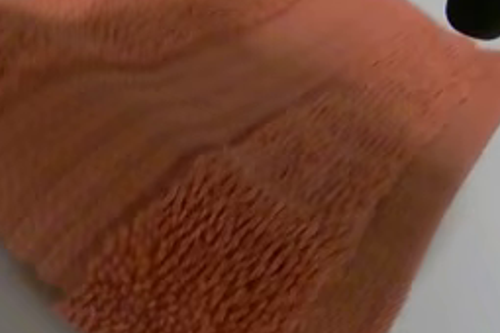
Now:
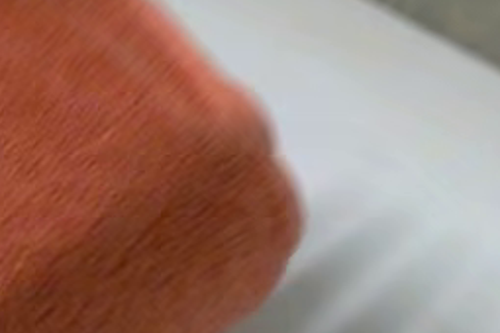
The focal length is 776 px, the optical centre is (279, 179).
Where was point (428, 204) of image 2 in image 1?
out of view
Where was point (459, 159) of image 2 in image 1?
out of view
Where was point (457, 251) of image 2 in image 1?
out of view
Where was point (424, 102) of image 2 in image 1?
out of view
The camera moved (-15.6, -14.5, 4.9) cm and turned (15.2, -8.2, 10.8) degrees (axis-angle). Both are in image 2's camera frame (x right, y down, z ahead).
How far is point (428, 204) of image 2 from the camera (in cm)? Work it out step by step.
Match in image 1: out of view, so can't triangulate
Depth by eye ≈ 35.8 cm
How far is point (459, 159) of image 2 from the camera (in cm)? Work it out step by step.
Match in image 1: out of view, so can't triangulate
Depth by eye ≈ 41.4 cm
